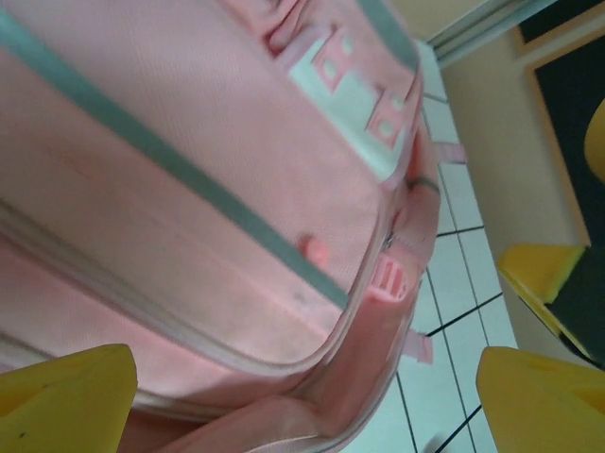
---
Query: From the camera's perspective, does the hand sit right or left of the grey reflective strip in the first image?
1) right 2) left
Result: 1) right
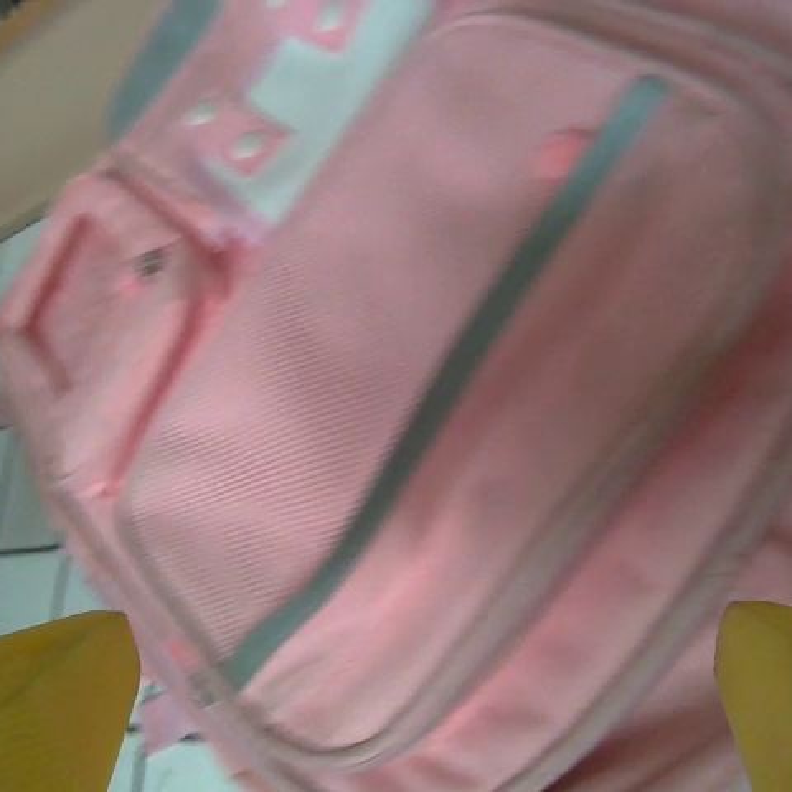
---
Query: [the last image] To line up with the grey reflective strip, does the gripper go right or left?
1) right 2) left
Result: 1) right
